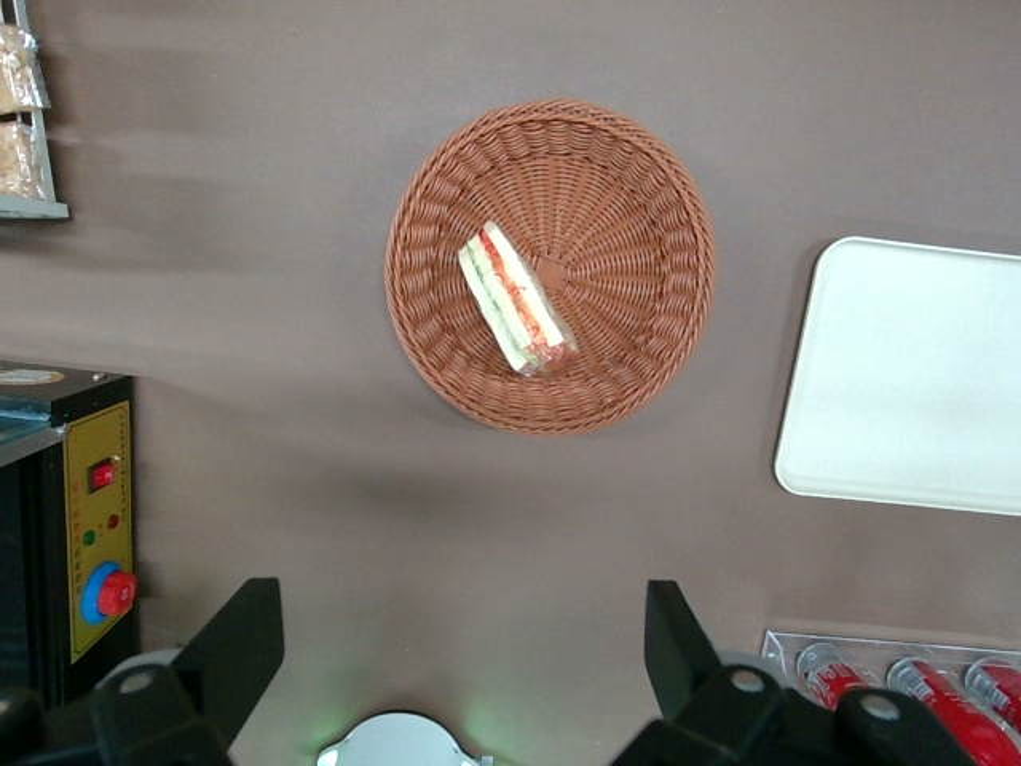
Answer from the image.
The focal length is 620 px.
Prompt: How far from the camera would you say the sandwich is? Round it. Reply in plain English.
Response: Roughly 0.51 m from the viewpoint.

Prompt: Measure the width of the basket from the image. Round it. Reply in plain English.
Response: Around 0.29 m, I'd say.

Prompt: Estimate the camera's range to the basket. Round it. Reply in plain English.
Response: It's 0.60 m away.

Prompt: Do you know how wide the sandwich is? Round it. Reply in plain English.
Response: About 0.05 m.

